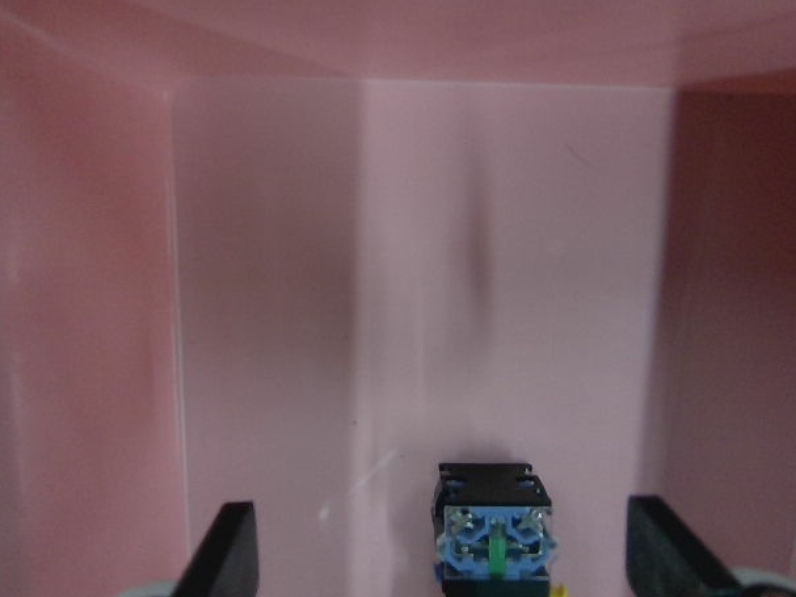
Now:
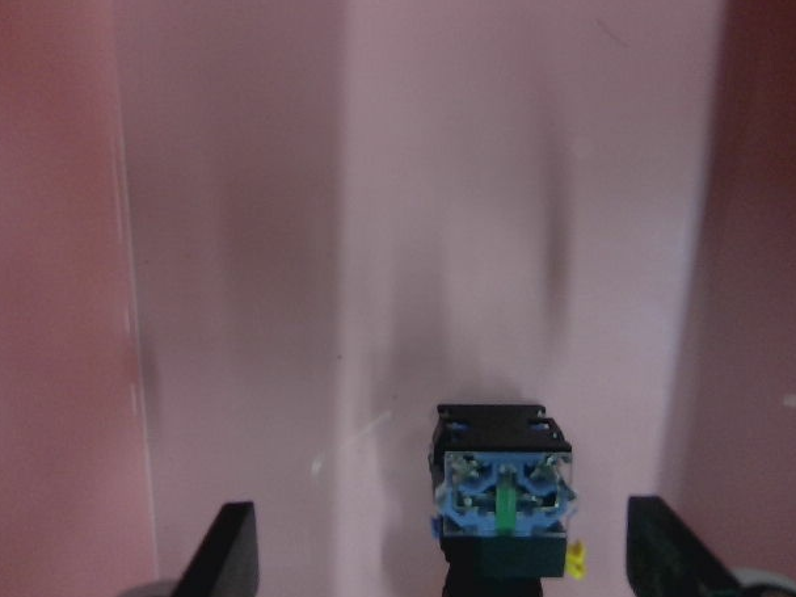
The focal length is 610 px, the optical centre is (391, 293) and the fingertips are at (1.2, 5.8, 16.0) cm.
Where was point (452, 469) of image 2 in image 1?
[450, 521]
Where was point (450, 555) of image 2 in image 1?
out of view
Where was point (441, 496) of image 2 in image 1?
[441, 544]
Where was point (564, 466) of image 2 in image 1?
[546, 518]
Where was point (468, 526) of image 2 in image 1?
[465, 571]
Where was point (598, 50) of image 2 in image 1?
[567, 168]
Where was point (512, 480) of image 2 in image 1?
[501, 531]
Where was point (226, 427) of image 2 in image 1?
[254, 483]
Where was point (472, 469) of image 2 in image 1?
[468, 520]
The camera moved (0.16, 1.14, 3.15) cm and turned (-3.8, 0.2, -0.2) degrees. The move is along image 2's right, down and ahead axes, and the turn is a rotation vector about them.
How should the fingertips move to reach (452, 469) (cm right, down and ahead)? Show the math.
In image 1: (450, 521)
Lens distortion: small
With the camera's turn undone = (450, 521) rotated by (3.8, -0.2, 0.2) degrees = (446, 476)
Disparity in y = 476 - 469 = 7 px, too small to triangulate
Depth by eye ≈ 15.6 cm
Right of the camera = (x - centre x) × depth / focal length = (452 - 391) × 15.6 / 610 = 1.6 cm
Down from the camera = (y - centre y) × depth / focal length = (469 - 293) × 15.6 / 610 = 4.5 cm
From the fingertips = (right, down, depth) - fingertips = (1.6, 4.5, 15.6) - (1.2, 5.8, 16.0) = (0.4, -1.3, -0.4) cm
Between the fingers? maybe
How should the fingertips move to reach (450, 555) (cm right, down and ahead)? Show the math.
In image 1: out of view, so can't triangulate
Depth by eye ≈ 16.1 cm
Right of the camera = (x - centre x) × depth / focal length = (450 - 391) × 16.1 / 610 = 1.6 cm
Down from the camera = (y - centre y) × depth / focal length = (555 - 293) × 16.1 / 610 = 6.9 cm
From the fingertips = (right, down, depth) - fingertips = (1.6, 6.9, 16.1) - (1.2, 5.8, 16.0) = (0.4, 1.1, 0.1) cm
Between the fingers? maybe
